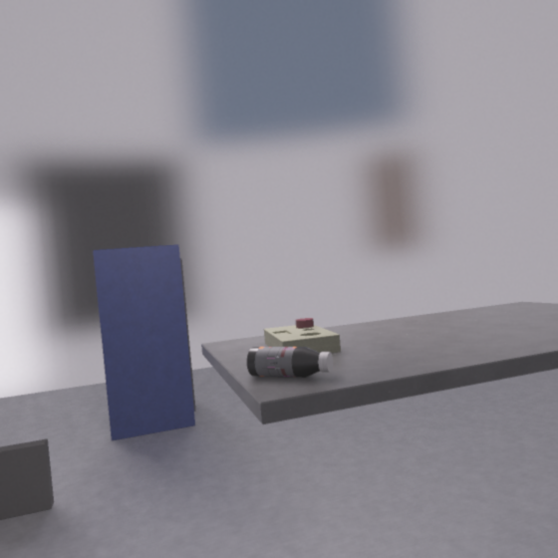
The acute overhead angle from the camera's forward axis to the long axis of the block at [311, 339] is 11°.
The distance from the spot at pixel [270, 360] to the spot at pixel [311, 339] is 18.2 cm.
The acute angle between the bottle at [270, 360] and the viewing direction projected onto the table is 65°.
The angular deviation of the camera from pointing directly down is 89°.
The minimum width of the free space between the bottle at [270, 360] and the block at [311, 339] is 10.2 cm.
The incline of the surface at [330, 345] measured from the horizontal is 90°.
